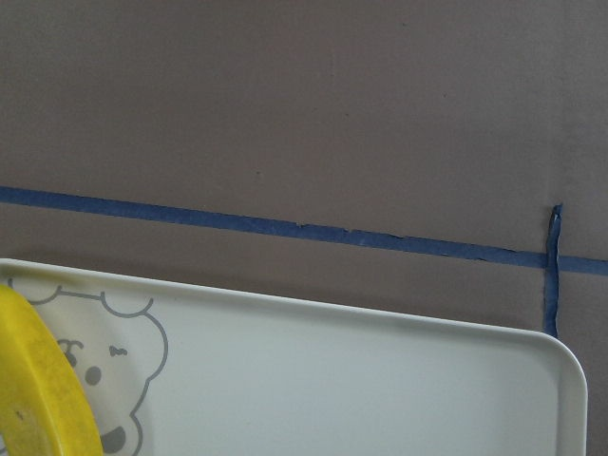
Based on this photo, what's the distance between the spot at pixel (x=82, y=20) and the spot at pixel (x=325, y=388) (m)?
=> 0.285m
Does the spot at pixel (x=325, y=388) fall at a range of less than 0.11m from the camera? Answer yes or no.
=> No
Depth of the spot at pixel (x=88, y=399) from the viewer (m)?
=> 0.256m
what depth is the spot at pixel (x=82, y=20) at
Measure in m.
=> 0.293m
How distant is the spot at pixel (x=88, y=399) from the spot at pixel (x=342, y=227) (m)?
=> 0.182m
